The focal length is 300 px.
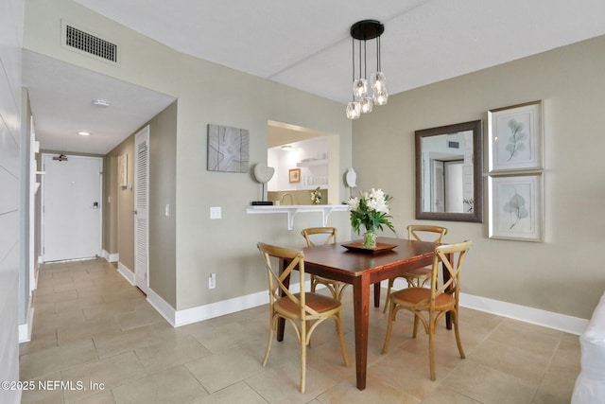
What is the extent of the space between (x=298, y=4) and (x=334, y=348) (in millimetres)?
2602

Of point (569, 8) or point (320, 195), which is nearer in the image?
point (569, 8)

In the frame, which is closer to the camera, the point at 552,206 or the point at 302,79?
the point at 552,206

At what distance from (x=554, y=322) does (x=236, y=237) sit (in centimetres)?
315

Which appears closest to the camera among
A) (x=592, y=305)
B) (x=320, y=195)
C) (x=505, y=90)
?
(x=592, y=305)

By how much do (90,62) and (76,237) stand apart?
4.75 meters

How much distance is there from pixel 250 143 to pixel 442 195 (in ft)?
7.60

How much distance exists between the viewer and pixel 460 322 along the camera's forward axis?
2.95m

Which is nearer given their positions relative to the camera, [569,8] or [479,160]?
[569,8]

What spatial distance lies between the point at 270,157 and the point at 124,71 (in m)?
4.32

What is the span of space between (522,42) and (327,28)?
1.76 meters

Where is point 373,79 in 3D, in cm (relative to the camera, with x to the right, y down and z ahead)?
(53, -90, 223)

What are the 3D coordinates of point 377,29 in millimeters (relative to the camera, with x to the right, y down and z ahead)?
(606, -1388, 2439)

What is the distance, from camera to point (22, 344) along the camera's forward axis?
96.1 inches

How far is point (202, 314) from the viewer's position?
9.82ft

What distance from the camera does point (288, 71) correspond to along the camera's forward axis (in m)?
3.27

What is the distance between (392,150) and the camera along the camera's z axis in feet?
13.3

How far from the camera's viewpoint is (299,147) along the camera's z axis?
603cm

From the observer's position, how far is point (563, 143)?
109 inches

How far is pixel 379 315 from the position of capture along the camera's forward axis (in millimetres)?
3094

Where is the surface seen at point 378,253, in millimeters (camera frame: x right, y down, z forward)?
(616, 413, 2447)

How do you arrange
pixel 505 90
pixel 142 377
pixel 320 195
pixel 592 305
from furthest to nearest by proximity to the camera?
pixel 320 195
pixel 505 90
pixel 592 305
pixel 142 377

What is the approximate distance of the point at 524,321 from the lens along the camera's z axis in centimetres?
295
